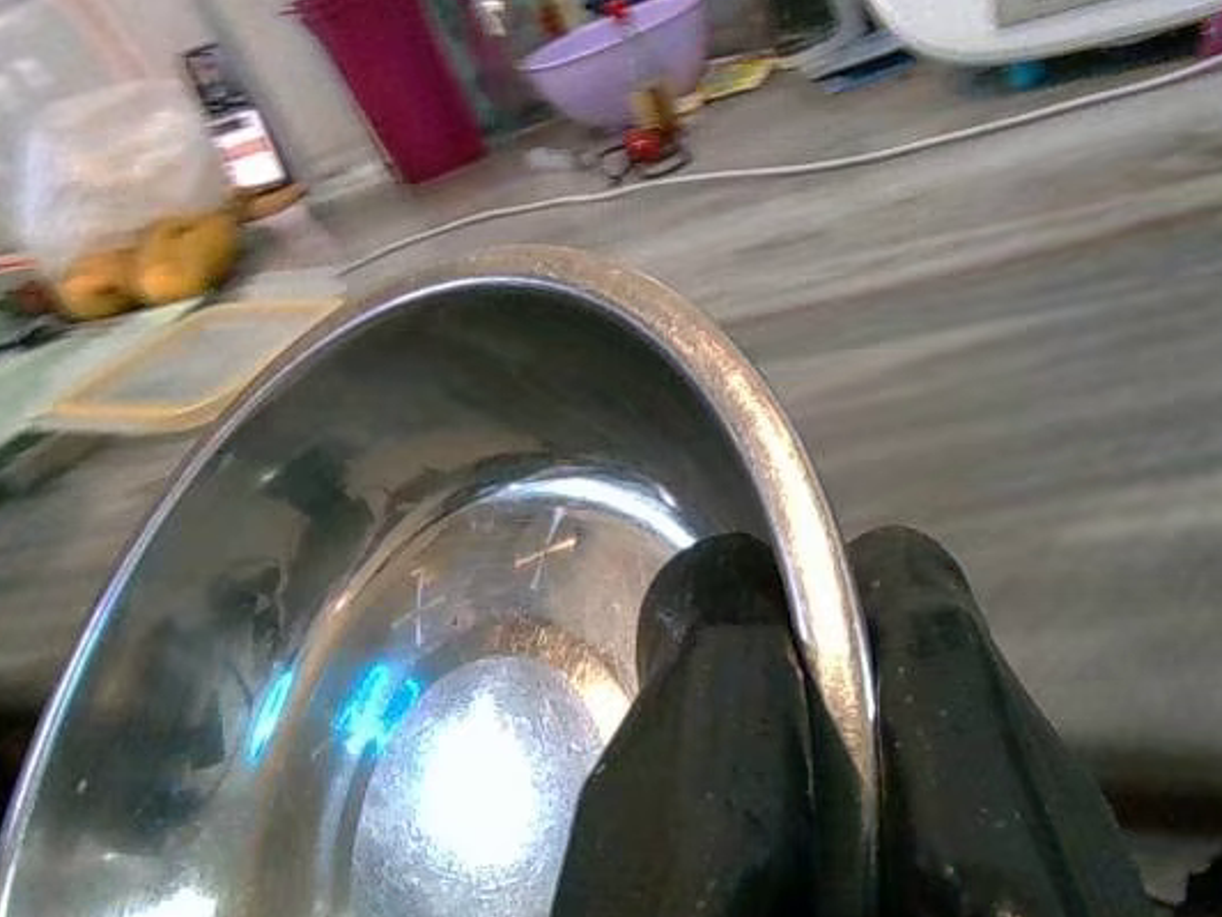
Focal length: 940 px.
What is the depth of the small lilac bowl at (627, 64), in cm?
62.8
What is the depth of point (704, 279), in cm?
39.5
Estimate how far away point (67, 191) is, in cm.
65.4
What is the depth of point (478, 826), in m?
0.14
